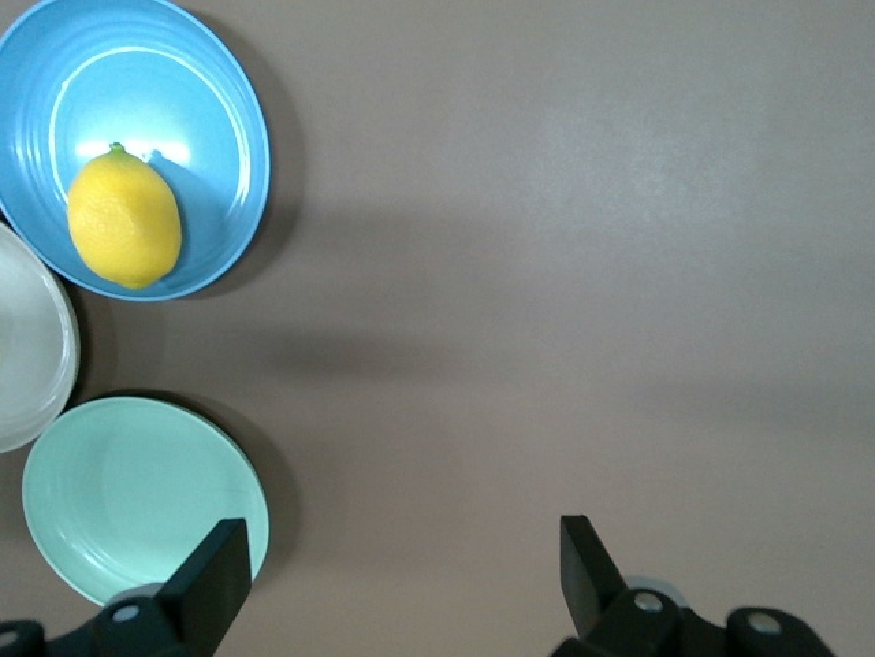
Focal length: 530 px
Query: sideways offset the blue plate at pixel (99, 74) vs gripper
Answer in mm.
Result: 218 mm left
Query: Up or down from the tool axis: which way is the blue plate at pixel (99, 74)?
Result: up
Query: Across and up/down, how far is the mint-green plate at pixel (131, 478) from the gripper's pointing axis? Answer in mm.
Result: 239 mm left and 91 mm down
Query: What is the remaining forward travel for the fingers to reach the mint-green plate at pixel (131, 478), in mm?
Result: 258 mm
